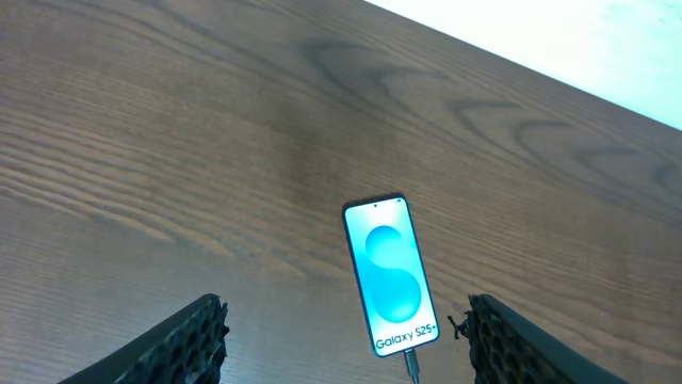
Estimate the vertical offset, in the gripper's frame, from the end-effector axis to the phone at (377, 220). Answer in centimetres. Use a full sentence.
In the end effector's frame, the vertical correction needed to align with the phone at (377, 220) is 11.9 centimetres down.
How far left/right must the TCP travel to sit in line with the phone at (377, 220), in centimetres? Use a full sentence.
Measured sideways from the fingers, the position of the phone at (377, 220) is 3.6 centimetres right.
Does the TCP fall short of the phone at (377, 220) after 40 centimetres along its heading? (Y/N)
N
